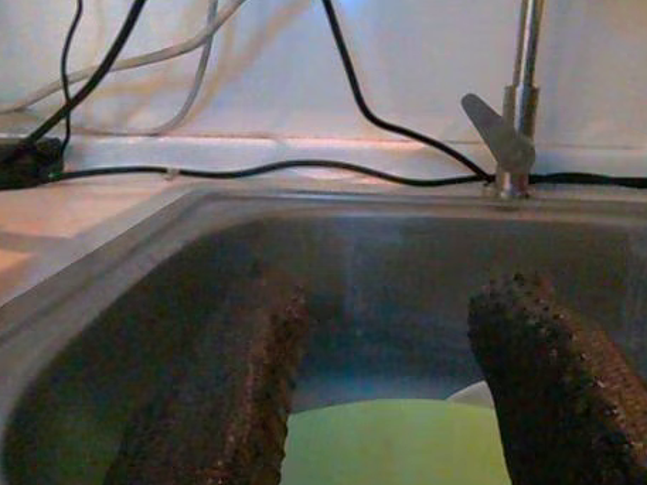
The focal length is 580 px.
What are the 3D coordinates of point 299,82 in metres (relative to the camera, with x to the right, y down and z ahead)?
(-0.021, -0.145, 0.521)

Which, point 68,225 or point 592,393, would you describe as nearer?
point 592,393

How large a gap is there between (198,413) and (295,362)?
2.3 centimetres

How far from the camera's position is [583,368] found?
69 millimetres

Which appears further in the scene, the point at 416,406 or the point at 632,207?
the point at 632,207

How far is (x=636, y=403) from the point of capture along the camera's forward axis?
0.06 m

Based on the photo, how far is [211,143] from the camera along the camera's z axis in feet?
1.78

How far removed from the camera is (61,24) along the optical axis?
528mm

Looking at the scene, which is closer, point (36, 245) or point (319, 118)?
point (36, 245)

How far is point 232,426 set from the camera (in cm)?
6.3

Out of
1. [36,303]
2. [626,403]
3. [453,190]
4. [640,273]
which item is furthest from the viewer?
[453,190]

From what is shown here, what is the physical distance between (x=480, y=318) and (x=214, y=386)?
0.05 metres

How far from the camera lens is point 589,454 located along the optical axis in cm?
6.4

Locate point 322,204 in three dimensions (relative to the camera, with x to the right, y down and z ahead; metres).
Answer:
(-0.001, -0.030, 0.454)

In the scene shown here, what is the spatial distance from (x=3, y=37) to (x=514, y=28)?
46.0 cm

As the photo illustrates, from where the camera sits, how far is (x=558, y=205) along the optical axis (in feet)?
1.48

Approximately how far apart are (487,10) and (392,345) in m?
0.29

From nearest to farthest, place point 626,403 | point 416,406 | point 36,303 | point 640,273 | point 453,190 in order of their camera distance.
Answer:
1. point 626,403
2. point 36,303
3. point 416,406
4. point 640,273
5. point 453,190

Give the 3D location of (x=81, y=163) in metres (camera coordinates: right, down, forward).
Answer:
(-0.227, -0.074, 0.548)

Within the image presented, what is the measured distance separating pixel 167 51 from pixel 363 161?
18.9cm

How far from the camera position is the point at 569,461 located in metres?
0.07

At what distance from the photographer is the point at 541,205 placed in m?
0.45

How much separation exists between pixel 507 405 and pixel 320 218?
1.189ft
